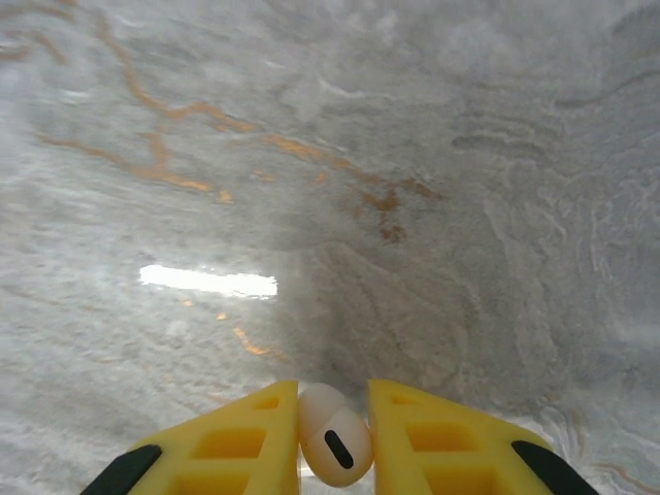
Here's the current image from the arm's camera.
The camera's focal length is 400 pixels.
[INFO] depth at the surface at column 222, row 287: 98 mm.
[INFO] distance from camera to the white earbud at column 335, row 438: 83 mm.
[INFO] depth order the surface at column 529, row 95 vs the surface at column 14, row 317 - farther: The surface at column 14, row 317.
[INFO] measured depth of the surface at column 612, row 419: 93 mm.
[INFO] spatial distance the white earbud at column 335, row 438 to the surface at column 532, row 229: 59 mm.
